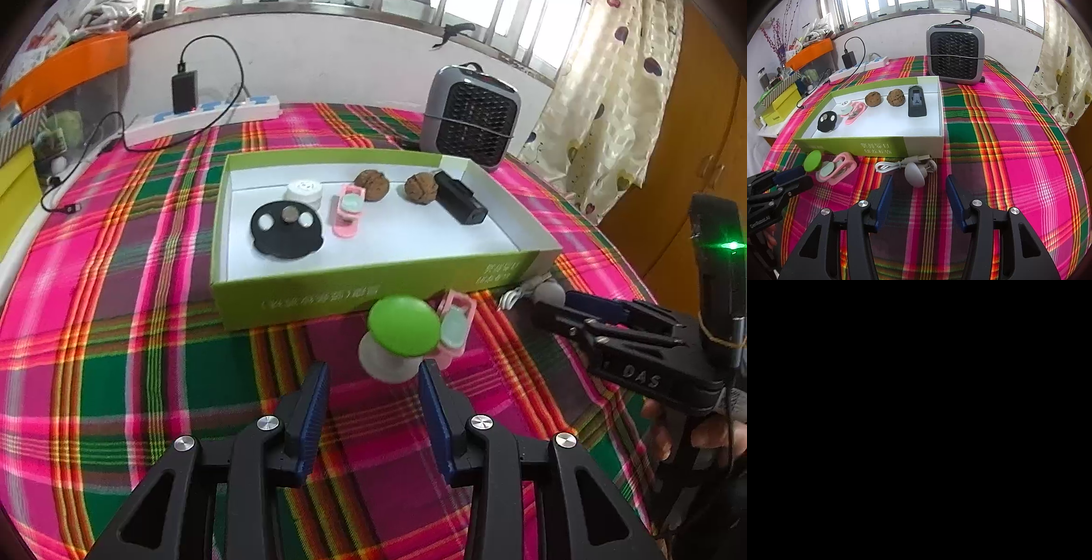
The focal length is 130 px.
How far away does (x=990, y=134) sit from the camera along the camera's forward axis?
158 millimetres

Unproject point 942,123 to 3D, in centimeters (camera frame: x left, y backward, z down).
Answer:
(-2.3, -12.6, -2.0)

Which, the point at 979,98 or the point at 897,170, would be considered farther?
the point at 979,98

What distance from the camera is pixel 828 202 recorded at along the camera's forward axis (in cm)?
11.9

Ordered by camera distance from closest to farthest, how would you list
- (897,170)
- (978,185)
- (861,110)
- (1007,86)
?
(978,185), (897,170), (861,110), (1007,86)

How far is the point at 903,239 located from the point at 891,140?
0.093 metres

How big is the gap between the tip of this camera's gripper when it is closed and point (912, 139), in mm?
42

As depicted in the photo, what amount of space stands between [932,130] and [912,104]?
4.6 centimetres

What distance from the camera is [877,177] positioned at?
0.137 meters

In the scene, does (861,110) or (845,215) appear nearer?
(845,215)

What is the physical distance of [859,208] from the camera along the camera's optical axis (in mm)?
70

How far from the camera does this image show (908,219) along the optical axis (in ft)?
0.351

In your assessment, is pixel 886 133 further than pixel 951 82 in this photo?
No

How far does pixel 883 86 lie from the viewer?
0.745 feet

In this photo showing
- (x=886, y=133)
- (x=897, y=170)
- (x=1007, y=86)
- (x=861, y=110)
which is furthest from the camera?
(x=1007, y=86)

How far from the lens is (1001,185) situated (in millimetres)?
114

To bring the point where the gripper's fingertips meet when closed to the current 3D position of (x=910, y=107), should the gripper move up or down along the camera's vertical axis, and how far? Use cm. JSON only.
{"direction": "up", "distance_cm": 8.8}

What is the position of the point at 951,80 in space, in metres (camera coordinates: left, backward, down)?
(-0.068, -0.243, -0.132)

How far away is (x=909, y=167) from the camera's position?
0.115 meters

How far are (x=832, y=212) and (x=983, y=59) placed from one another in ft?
0.989

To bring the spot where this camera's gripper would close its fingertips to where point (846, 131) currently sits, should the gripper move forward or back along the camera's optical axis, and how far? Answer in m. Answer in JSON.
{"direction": "forward", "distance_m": 0.061}

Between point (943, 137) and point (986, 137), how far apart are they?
2.98 inches

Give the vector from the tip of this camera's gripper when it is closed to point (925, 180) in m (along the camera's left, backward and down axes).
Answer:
(-0.006, -0.002, 0.000)

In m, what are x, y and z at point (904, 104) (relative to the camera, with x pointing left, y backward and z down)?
(0.025, -0.216, -0.067)

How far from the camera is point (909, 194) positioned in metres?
0.123

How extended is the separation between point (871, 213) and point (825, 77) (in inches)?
27.66

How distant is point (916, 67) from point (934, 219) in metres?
0.387
